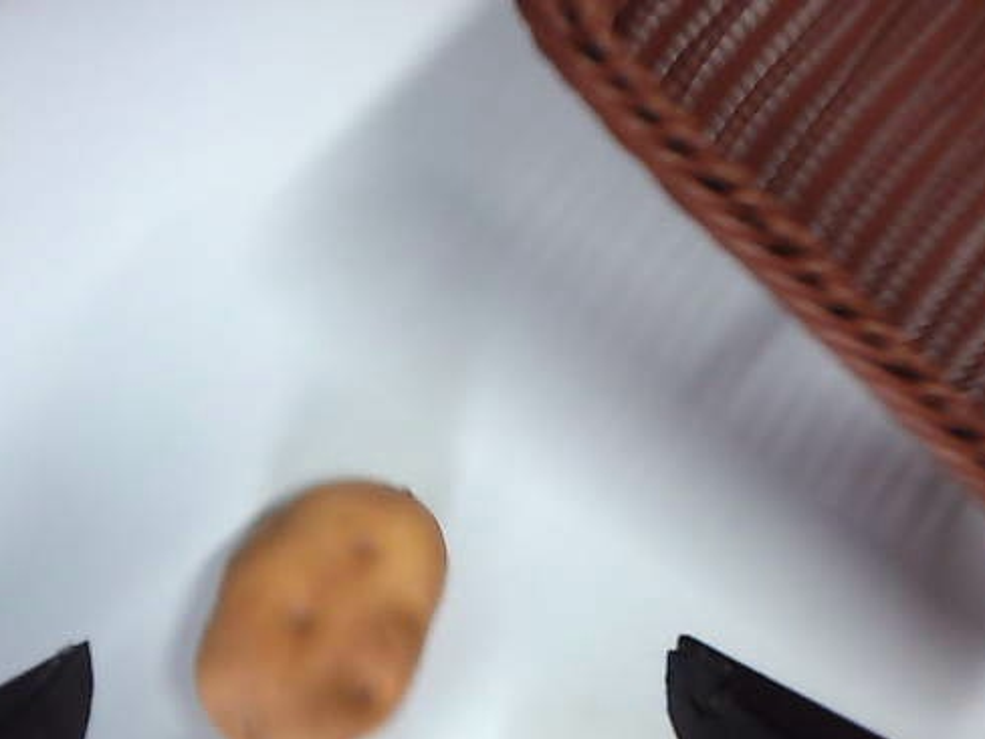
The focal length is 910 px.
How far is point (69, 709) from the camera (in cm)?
10.0
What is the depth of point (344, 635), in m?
0.260
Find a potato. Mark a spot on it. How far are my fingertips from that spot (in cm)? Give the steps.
Where the fingertips would meet: at (384, 671), depth ≈ 13.3 cm
Potato: at (323, 622), depth ≈ 25.9 cm
Ahead = object depth - fingertip depth = 25.9 - 13.3 = 12.6 cm
Right of the fingertips ≈ -1.7 cm
Down from the fingertips ≈ 1.2 cm
Straight-line distance = √(ahead² + right² + down²) = √(12.6² + (-1.7)² + 1.2²) = 12.8 cm
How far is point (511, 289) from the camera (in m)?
0.356
